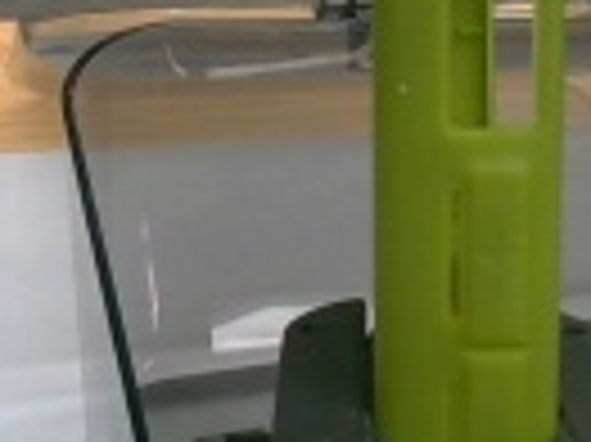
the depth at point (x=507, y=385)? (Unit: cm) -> Approx. 8.1 cm.
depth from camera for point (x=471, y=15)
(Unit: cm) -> Approx. 8.0 cm.
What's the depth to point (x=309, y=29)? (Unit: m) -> Approx. 0.182 m.
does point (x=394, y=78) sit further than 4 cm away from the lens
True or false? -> True.
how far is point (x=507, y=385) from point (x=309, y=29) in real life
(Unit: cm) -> Approx. 11.3 cm.
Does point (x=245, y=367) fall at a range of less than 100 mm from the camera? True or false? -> False.
